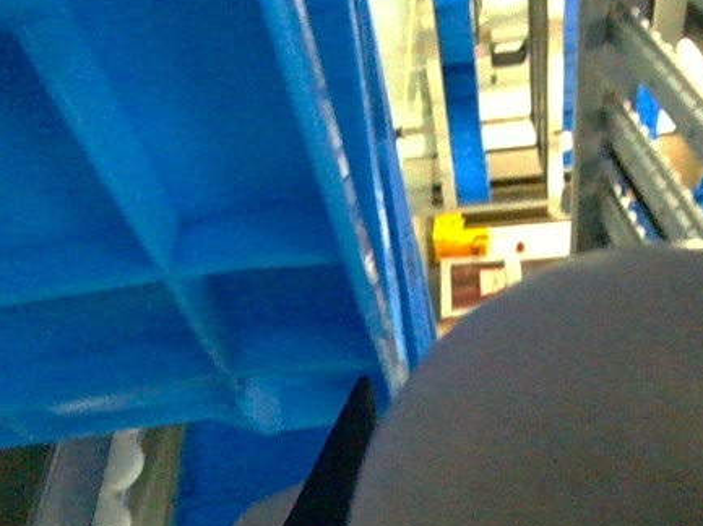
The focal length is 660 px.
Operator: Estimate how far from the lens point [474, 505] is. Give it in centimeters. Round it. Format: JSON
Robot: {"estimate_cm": 6}
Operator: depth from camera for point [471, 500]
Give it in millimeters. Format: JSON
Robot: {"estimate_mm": 62}
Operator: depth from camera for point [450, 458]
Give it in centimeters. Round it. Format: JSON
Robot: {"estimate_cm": 7}
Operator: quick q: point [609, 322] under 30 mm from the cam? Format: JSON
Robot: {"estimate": false}
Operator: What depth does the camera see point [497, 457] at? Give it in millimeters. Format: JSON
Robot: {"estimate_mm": 63}
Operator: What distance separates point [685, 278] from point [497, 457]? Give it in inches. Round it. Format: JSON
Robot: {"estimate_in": 1}
